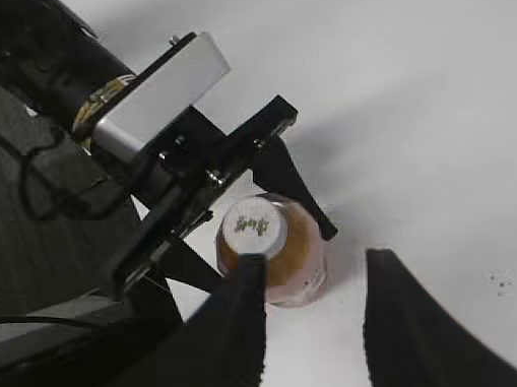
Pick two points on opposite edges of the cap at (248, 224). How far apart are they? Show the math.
True size ≈ 3.1 cm
Edge pixels: (224, 221), (287, 231)
Size in the image = sqrt((287 - 224)^2 + (231 - 221)^2) = 64 px
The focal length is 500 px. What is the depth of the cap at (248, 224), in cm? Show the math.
Distance from the camera = focal length * true size / size in the image = 500 * 3.1 / 64 = 24.2 cm
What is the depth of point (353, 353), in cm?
42.6
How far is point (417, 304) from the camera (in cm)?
9.2
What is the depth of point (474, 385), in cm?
6.8
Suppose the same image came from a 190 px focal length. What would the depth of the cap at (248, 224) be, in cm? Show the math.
Distance from the camera = focal length * true size / size in the image = 190 * 3.1 / 64 = 9.2 cm
